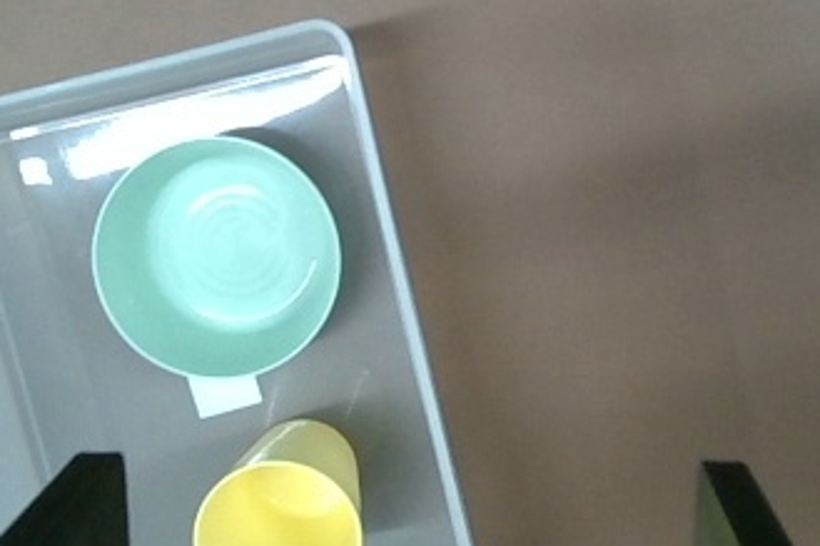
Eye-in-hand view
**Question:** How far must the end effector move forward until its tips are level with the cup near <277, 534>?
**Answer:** about 309 millimeters

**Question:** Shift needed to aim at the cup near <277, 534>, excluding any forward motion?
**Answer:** 91 millimeters left, 161 millimeters down

